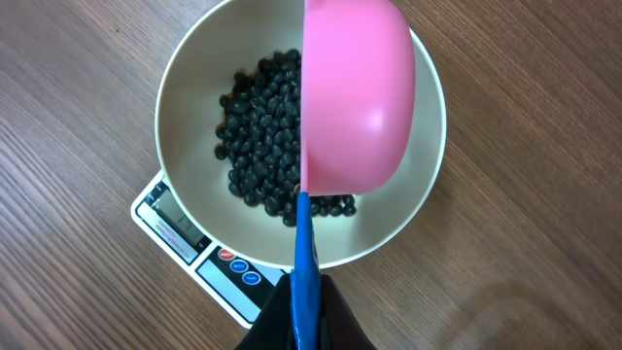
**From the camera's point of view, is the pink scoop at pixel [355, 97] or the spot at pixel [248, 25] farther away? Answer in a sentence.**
The spot at pixel [248, 25] is farther.

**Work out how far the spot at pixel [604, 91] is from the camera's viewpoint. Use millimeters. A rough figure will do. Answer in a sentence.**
It's about 280 millimeters away.

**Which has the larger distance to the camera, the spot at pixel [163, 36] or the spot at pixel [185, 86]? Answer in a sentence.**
The spot at pixel [163, 36] is deeper.

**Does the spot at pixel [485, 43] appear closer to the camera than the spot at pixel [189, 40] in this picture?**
no

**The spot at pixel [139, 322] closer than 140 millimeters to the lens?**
no

